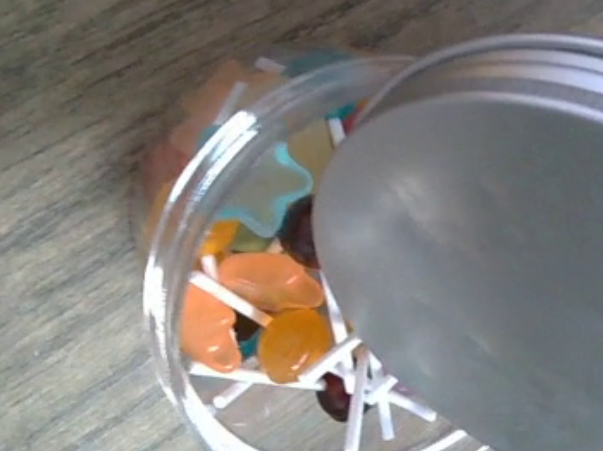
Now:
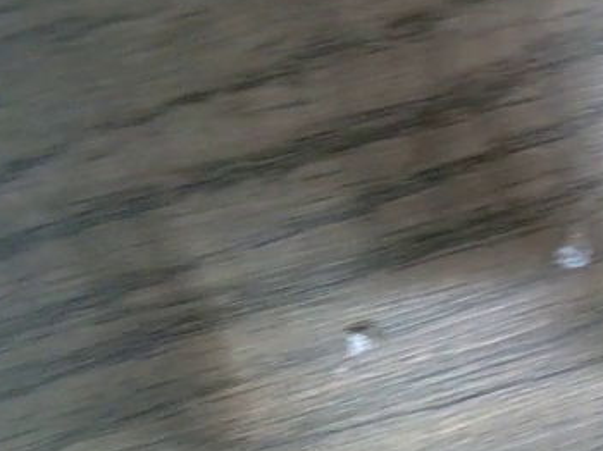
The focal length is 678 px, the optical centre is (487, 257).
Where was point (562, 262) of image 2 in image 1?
out of view
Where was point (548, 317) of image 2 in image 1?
out of view
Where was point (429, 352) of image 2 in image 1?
out of view
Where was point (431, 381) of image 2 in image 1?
out of view
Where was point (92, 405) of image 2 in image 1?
out of view
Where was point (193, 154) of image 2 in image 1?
out of view
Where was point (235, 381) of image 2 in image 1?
out of view
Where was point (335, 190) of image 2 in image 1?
out of view
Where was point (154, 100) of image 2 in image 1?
out of view
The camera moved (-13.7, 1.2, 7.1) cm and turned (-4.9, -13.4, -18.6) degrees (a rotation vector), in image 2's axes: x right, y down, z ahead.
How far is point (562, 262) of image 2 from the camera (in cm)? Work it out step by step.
In image 1: out of view, so can't triangulate
Depth by eye ≈ 9.8 cm
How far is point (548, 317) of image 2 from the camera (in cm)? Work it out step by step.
In image 1: out of view, so can't triangulate
Depth by eye ≈ 10.3 cm
